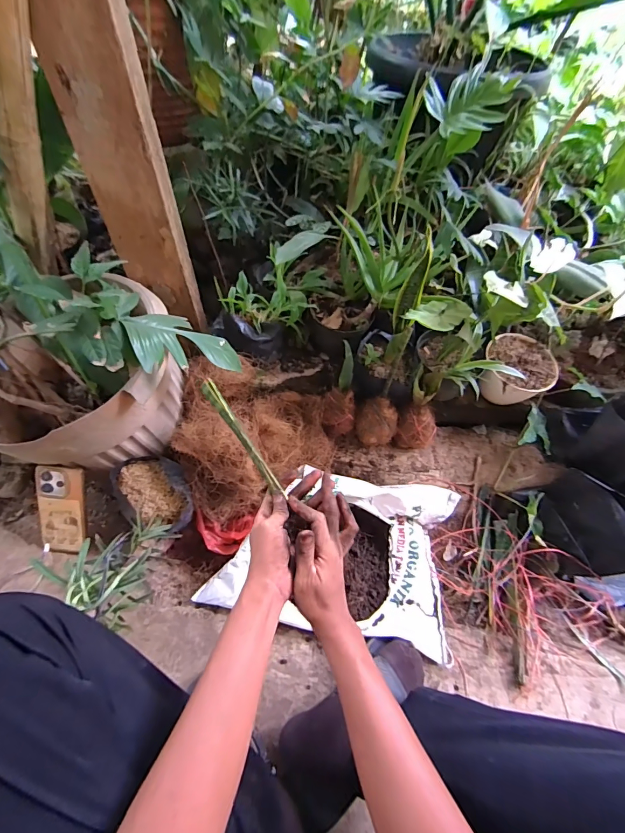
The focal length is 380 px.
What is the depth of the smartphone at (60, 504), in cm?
66.9
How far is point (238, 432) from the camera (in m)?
0.53
